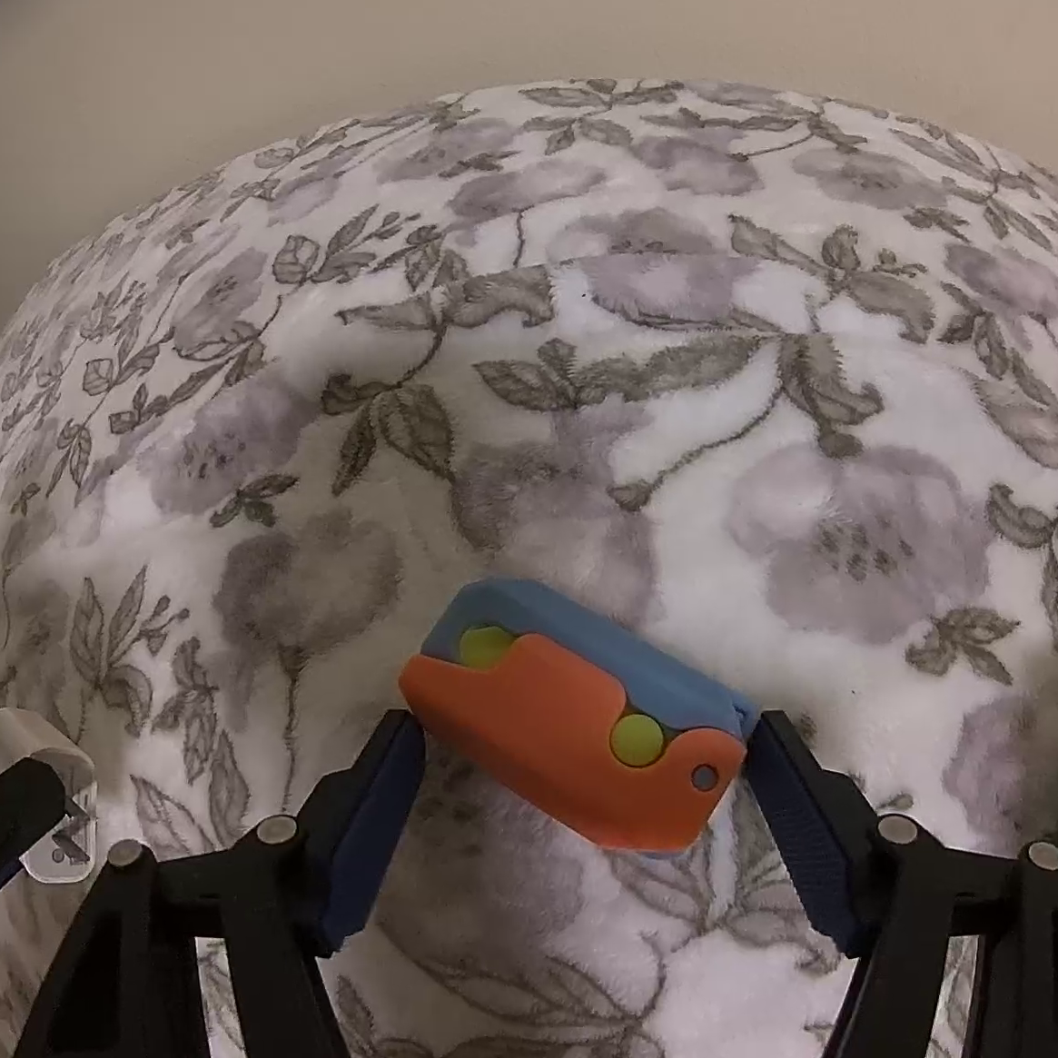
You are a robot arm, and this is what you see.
Q1. Quick one: depth of the orange-and-blue toy?
A1. 0.105 m

Q2. For a 0.08 m opening, is the orange-and-blue toy narrow enough?
A2. yep

